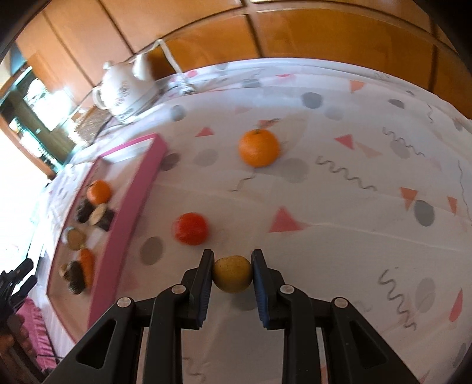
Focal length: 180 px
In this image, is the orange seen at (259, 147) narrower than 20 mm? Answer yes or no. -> No
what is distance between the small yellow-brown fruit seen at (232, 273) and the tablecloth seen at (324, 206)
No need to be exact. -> Approximately 99 mm
